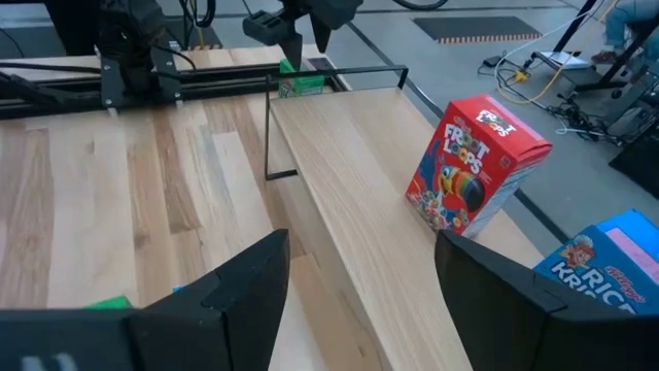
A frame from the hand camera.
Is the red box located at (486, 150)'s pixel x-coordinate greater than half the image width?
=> yes
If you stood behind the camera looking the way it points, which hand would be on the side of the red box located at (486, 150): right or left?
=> right
